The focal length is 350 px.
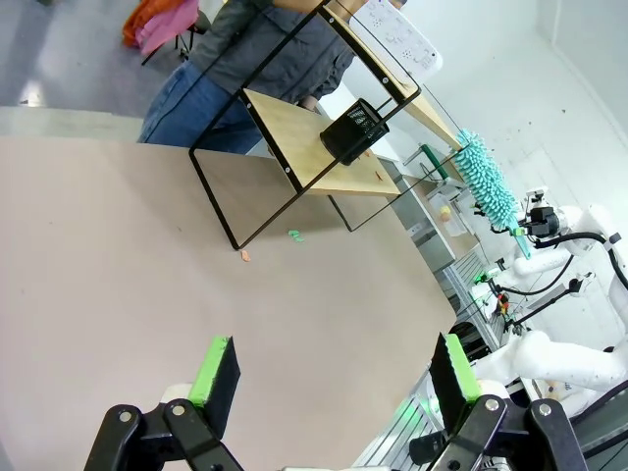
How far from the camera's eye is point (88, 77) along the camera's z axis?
5.392 ft

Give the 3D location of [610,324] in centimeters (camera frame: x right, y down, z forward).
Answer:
(307.1, 74.7, 281.1)

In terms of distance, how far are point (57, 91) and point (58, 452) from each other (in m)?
1.999

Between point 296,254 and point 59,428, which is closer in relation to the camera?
point 59,428

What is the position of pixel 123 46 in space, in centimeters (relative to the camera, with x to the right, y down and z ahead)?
(-147.4, -154.3, 203.0)

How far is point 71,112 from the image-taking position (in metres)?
1.437

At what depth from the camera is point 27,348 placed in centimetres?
25.9

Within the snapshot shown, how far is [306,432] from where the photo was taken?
461 mm

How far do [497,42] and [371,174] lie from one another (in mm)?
3481

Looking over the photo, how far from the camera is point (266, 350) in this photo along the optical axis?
0.501 m

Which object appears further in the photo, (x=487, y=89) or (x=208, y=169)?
(x=487, y=89)

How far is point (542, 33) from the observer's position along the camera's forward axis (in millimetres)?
2854

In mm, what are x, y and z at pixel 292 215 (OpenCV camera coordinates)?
(-62, -84, 771)

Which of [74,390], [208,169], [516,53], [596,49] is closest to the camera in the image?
[74,390]

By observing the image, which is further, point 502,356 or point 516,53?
point 516,53

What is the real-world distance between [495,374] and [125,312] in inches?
38.02

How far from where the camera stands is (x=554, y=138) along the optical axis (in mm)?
2910

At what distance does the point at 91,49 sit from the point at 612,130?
4520 mm

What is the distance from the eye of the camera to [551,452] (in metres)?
0.067

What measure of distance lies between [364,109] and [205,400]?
0.621 metres

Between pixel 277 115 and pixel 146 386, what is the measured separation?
1.474 feet

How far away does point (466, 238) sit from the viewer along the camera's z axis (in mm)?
2540

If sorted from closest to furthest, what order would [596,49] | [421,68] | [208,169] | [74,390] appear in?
[74,390], [421,68], [208,169], [596,49]
